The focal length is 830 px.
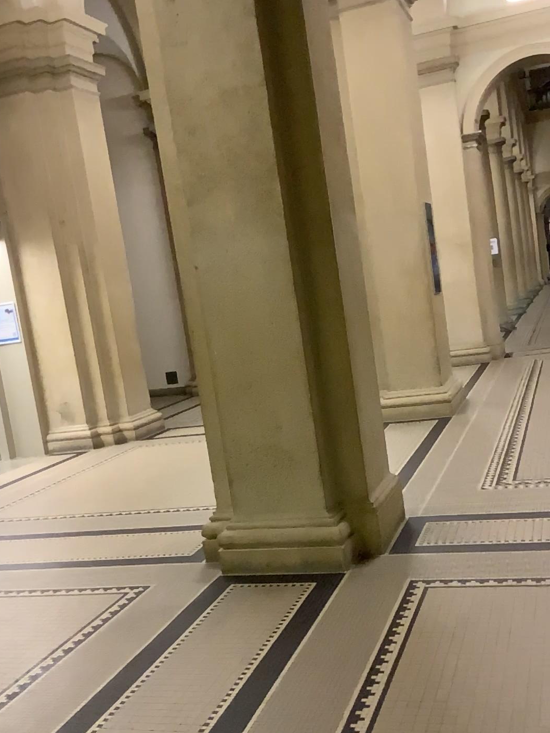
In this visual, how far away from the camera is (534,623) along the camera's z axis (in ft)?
10.4

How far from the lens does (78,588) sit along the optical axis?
442cm

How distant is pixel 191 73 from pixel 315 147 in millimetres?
720

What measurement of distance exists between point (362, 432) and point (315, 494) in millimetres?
422

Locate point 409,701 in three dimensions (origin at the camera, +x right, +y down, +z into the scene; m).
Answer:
(0.45, 1.12, 2.74)

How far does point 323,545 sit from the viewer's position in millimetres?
4213

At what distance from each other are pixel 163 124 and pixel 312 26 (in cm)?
91

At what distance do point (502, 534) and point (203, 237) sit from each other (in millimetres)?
2176

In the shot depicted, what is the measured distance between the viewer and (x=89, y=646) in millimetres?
3611

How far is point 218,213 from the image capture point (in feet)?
13.8

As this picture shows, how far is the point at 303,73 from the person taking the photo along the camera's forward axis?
417cm

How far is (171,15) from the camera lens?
4.15 meters

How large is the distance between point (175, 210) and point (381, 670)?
2512mm

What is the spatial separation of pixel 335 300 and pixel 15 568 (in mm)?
2512

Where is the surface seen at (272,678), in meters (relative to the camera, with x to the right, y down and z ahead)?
(-0.01, 1.16, 3.06)

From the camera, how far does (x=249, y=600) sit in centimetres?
389

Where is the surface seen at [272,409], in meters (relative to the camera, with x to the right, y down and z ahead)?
(-0.01, 0.22, 4.26)

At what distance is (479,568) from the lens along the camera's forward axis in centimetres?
382
